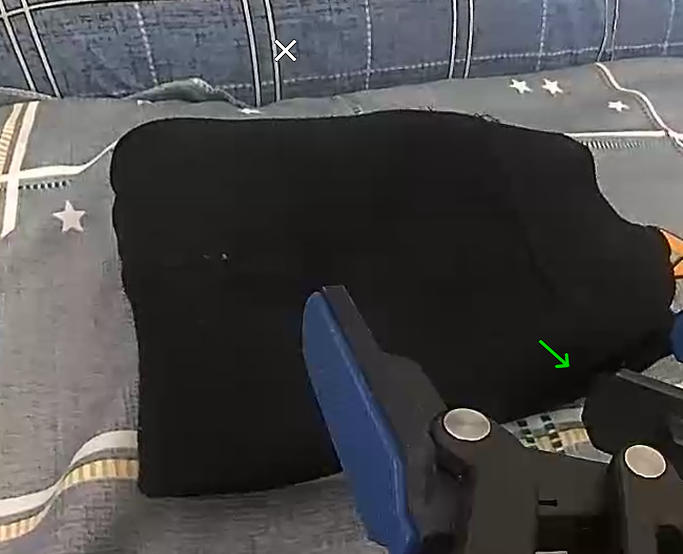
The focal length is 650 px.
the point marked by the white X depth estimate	414 millimetres
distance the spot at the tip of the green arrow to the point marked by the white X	288 millimetres
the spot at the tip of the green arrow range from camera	229 millimetres
